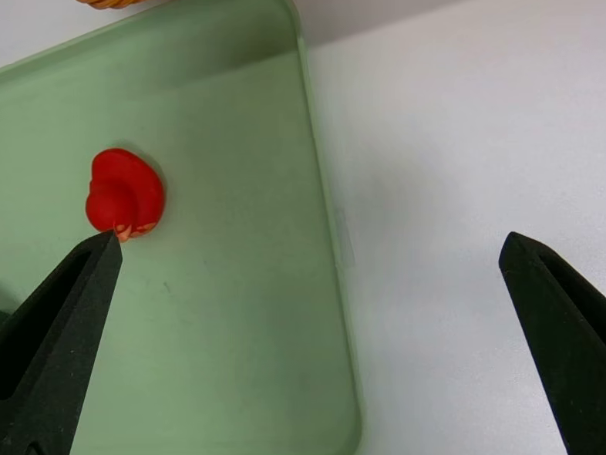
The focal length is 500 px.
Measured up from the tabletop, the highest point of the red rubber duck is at 42 mm.
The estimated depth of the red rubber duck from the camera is 274 mm.
